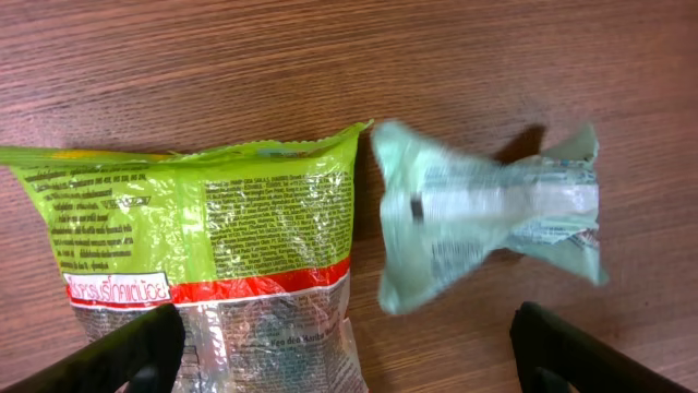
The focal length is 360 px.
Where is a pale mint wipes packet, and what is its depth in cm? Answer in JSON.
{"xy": [469, 206], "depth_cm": 15.7}
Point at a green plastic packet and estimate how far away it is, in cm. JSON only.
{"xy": [207, 230], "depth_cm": 13.2}
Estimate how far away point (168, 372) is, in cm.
7.7
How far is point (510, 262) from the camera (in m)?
0.20
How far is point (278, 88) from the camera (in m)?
0.17
